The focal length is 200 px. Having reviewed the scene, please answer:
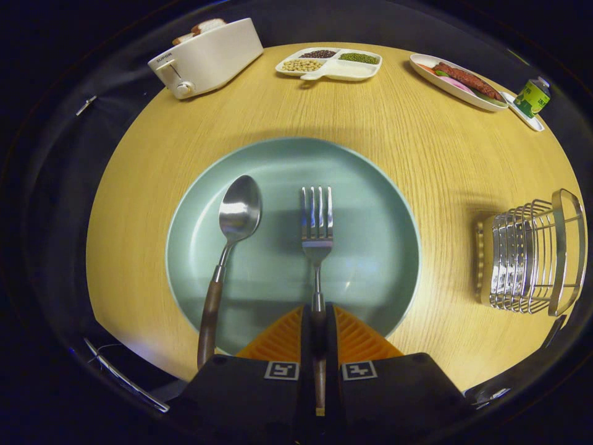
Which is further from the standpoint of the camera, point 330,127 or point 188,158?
point 188,158

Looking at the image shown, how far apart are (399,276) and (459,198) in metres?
0.107

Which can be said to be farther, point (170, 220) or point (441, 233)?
point (170, 220)

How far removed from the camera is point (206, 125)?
240 mm

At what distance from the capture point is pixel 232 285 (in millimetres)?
163

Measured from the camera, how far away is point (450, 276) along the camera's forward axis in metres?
0.131

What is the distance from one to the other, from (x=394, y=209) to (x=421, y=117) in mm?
157

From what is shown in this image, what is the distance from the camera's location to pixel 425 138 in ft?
0.555

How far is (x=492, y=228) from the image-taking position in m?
0.109

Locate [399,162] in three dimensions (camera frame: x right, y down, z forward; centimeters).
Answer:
(9.6, -6.7, 16.9)

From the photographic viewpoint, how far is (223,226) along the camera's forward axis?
170 mm

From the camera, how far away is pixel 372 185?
15.4cm

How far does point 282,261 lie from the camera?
16.2cm

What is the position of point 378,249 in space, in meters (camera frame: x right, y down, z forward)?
(0.064, 0.024, 0.148)

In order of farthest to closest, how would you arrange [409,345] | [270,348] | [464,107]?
[464,107], [409,345], [270,348]

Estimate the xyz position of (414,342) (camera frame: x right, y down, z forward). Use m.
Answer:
(0.099, 0.120, 0.123)

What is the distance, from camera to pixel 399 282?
0.131 meters

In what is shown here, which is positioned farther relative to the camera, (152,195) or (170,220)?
(152,195)

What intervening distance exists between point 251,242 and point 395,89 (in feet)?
0.958

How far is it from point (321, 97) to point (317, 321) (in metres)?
0.276

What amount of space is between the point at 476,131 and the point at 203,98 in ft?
1.445

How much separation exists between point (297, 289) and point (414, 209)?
4.99 inches

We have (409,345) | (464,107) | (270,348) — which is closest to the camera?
(270,348)
